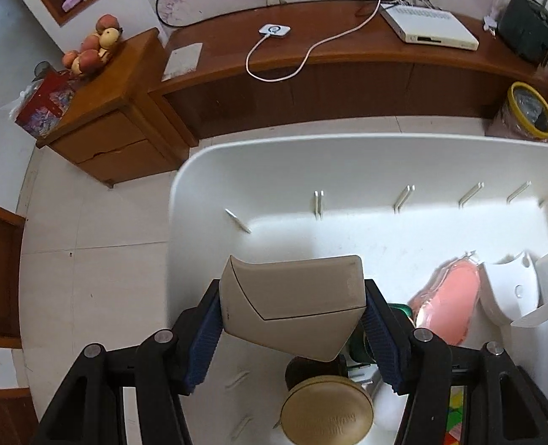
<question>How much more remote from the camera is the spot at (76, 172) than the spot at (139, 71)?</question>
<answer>~0.507 m</answer>
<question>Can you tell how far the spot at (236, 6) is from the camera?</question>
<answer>~0.719 m</answer>
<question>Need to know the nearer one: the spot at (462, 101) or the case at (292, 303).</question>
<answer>The case at (292, 303)</answer>
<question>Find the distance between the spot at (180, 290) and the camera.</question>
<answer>~0.099 m</answer>
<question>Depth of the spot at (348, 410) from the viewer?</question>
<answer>~0.104 m</answer>
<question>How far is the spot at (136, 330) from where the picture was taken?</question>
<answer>~0.813 m</answer>
